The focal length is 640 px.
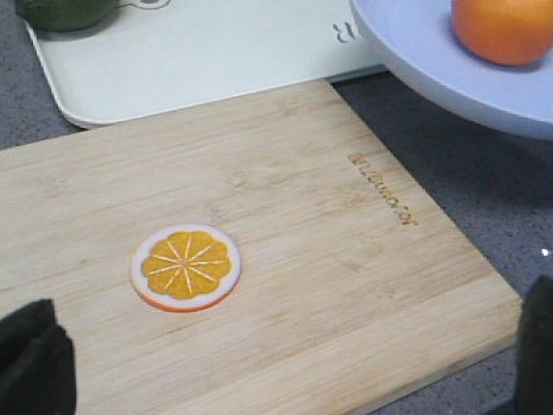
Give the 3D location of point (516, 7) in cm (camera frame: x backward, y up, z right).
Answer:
(-37.5, 11.8, 14.1)

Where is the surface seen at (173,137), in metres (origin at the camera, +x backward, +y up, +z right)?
(-0.423, 0.045, -0.067)

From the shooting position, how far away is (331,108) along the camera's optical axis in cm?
45.4

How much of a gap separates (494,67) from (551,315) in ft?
1.142

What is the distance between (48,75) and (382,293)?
282mm

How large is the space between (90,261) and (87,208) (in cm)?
4.0

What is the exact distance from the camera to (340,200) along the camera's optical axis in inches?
15.34

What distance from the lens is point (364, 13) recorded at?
0.398m

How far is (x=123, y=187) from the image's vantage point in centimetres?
38.8

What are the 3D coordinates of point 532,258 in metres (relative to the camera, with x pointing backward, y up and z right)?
(-0.371, -0.030, 0.150)

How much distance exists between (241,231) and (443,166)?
0.495 ft

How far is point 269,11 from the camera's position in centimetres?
56.8

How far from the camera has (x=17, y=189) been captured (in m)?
0.381

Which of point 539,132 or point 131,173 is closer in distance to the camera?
point 539,132

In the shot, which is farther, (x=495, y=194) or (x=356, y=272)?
(x=495, y=194)

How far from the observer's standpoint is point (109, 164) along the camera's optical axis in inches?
15.77

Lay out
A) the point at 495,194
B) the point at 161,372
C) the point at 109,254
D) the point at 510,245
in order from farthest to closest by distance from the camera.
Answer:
the point at 495,194 → the point at 510,245 → the point at 109,254 → the point at 161,372

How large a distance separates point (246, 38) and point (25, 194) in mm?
236

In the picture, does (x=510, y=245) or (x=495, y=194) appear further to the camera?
(x=495, y=194)

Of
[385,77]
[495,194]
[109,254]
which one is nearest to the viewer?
[109,254]

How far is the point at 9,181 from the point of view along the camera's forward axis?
38.5cm

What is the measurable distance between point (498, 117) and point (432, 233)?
0.077m

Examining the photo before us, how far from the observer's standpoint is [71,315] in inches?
12.68
